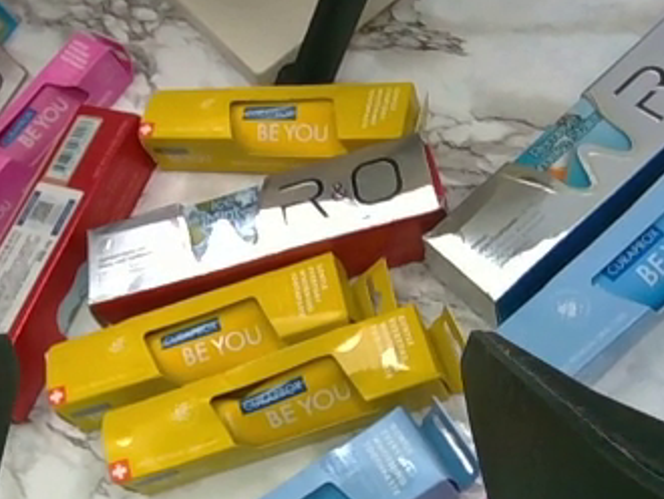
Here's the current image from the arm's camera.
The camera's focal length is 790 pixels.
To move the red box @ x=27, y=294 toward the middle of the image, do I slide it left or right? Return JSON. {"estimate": "right"}
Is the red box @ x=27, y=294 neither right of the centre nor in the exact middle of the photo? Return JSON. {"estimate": "yes"}
